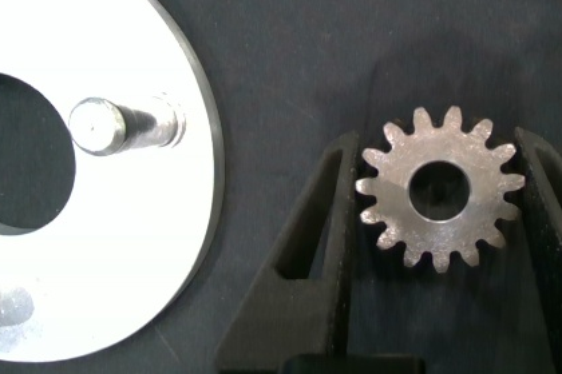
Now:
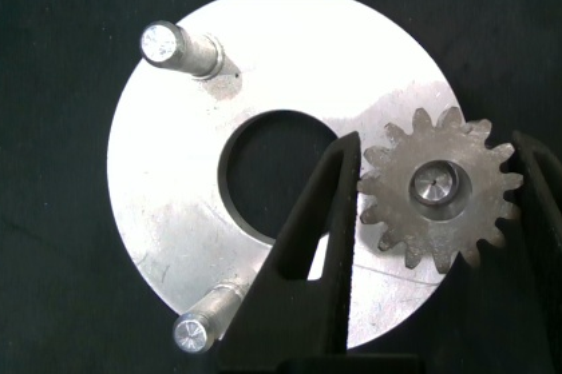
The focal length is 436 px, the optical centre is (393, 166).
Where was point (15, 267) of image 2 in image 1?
out of view
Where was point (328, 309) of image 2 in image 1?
on the gripper
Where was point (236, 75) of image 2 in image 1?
out of view
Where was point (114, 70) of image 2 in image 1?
out of view
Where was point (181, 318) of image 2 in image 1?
out of view
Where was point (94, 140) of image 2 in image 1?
out of view
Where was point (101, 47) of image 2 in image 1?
out of view
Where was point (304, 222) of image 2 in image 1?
on the gripper
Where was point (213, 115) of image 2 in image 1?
out of view
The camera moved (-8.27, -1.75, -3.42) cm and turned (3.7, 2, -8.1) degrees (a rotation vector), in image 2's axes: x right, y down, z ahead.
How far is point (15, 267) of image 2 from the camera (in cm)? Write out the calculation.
In image 1: out of view, so can't triangulate
Estimated depth: about 17.8 cm
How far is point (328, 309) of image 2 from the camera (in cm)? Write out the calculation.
In image 1: it moves with the camera, so can't triangulate
Estimated depth: about 7.0 cm
